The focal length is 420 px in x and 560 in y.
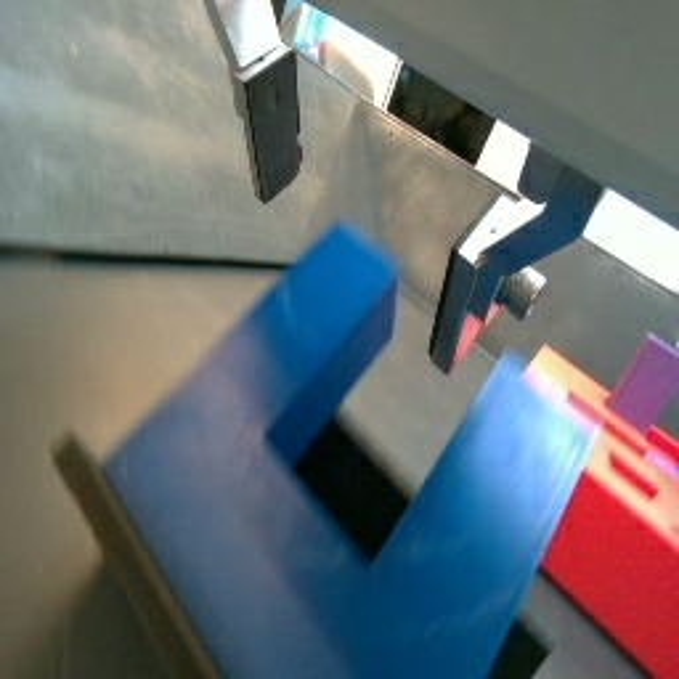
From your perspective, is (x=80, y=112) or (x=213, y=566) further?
(x=80, y=112)

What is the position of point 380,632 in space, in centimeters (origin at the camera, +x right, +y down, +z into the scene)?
(1.1, 5.0, 9.3)

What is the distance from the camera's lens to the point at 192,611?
0.319 feet

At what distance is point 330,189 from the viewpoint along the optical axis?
49.4 centimetres

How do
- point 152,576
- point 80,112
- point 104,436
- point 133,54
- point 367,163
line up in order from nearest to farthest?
point 152,576 < point 104,436 < point 80,112 < point 133,54 < point 367,163

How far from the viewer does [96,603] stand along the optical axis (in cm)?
12.1

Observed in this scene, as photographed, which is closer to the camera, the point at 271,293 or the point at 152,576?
the point at 152,576

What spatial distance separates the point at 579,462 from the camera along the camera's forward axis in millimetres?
110

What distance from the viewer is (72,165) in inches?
9.75

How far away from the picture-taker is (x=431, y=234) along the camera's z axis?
0.564 meters

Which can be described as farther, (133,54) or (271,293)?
(133,54)

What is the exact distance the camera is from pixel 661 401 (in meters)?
0.331

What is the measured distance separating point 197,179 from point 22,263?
13.8 centimetres

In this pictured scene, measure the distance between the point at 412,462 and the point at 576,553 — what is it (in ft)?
0.311

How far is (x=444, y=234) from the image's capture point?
555 millimetres

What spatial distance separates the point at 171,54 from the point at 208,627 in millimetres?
337

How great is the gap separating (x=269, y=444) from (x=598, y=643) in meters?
0.205

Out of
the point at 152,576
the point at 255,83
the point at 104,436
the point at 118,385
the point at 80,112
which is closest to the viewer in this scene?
the point at 152,576

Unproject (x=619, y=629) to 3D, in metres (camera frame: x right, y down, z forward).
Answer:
(0.150, 0.114, 0.215)

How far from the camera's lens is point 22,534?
0.126 metres

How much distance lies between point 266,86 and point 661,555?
0.244 metres

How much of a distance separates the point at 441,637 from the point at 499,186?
0.513 m

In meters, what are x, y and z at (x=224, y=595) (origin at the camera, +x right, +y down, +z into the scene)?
(-0.026, 0.047, 0.100)
